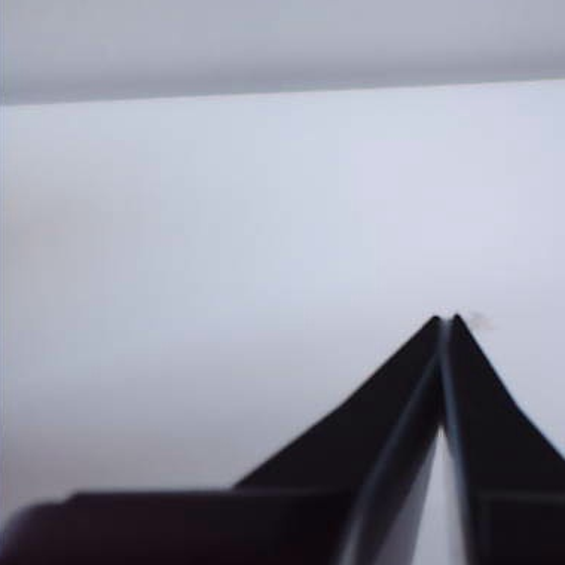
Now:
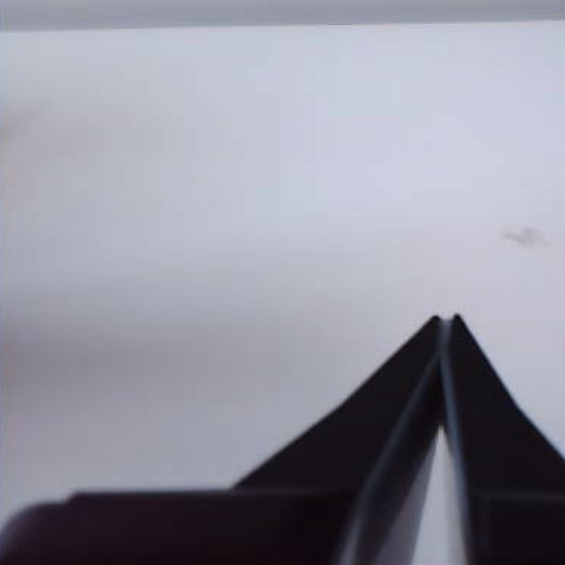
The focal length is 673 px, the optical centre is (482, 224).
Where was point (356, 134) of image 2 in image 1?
[295, 211]
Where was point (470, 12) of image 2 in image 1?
[401, 74]
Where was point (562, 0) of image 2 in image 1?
[488, 60]
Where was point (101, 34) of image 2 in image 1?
[33, 109]
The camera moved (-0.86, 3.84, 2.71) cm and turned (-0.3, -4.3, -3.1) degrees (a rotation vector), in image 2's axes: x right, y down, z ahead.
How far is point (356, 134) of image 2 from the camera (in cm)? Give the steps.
Match in image 1: (295, 211)
Lens distortion: small
Without the rotation = (295, 211) rotated by (0.3, 4.3, 3.1) degrees = (349, 199)
Parallax in y = 199 − 134 = 65 px
Pixels from centre = 199 − 224 = -25 px
Depth = (focal length × move down − pixels from centre × move ahead) ÷ parallax = (673 × 3.84 − (-25) × 2.71) ÷ 65 = (2584.32 − (-67.75)) ÷ 65 = 2652.07 ÷ 65 = 40.8 cm
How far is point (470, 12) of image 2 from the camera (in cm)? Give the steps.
Match in image 1: (401, 74)
Lens distortion: small
Without the rotation = (401, 74) rotated by (0.3, 4.3, 3.1) degrees = (460, 68)
Parallax in y = 68 − 12 = 56 px
Pixels from centre = 68 − 224 = -156 px
Depth = (focal length × move down − pixels from centre × move ahead) ÷ parallax = (673 × 3.84 − (-156) × 2.71) ÷ 56 = (2584.32 − (-422.76)) ÷ 56 = 3007.08 ÷ 56 = 53.7 cm
